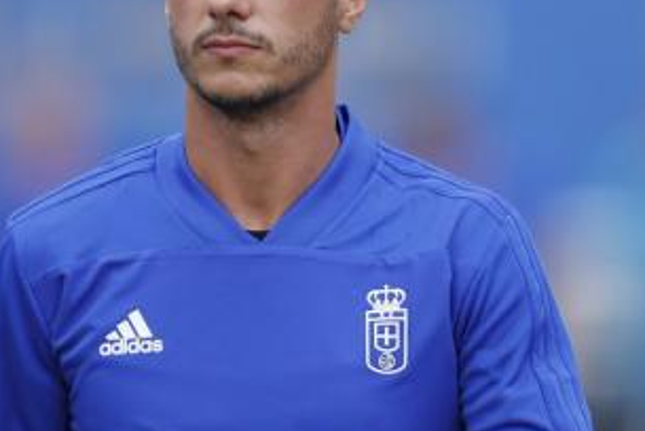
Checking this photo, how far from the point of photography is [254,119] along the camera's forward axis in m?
10.7

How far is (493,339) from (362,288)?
22cm

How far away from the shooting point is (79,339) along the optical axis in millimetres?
10670

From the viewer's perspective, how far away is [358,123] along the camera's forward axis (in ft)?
36.5

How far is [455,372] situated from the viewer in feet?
34.7

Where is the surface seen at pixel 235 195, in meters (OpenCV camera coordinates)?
(-0.14, -0.03, 10.82)

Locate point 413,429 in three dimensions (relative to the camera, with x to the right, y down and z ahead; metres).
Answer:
(0.14, 0.33, 10.51)

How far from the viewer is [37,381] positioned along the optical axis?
10.7 meters

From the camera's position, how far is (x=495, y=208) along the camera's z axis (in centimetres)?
1081

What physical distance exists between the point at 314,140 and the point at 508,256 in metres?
0.41

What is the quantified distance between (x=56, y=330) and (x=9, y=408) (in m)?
0.16

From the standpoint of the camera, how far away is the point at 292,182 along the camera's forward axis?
35.5 ft

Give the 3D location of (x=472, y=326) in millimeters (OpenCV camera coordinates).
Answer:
(232, 172, 10563)

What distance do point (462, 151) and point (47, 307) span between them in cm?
1445

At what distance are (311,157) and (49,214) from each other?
16.8 inches

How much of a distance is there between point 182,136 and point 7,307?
0.47 meters

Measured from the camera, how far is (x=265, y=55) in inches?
415

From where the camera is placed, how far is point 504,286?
10.6 m
